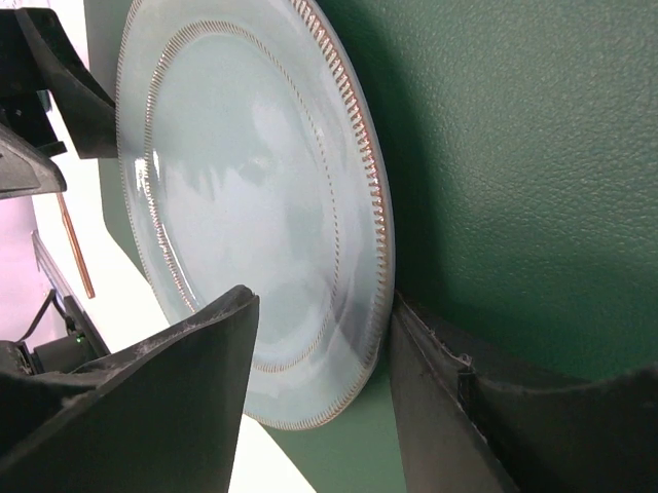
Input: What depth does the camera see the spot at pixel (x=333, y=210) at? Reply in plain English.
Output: 14.5 centimetres, roughly.
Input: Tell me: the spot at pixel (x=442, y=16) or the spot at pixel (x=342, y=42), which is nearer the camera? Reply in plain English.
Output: Looks like the spot at pixel (x=442, y=16).
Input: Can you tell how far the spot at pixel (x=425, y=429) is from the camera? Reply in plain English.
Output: It's about 9.1 centimetres away.
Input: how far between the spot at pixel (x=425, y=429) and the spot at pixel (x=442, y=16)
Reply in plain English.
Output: I get 10.7 centimetres.
